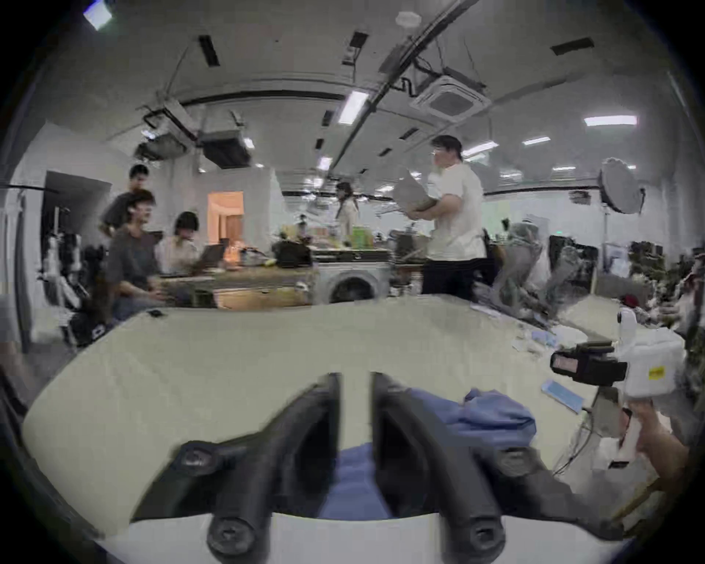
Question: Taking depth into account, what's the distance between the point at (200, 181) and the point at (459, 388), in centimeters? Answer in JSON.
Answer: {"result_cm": 709.6}

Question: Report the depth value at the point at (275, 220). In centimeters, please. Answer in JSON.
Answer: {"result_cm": 644.2}

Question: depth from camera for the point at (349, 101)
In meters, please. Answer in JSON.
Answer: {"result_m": 2.738}

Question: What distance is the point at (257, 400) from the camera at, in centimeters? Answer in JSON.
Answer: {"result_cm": 39.7}

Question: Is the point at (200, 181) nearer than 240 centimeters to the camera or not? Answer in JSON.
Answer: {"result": false}

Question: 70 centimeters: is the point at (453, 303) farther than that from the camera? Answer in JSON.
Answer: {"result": true}

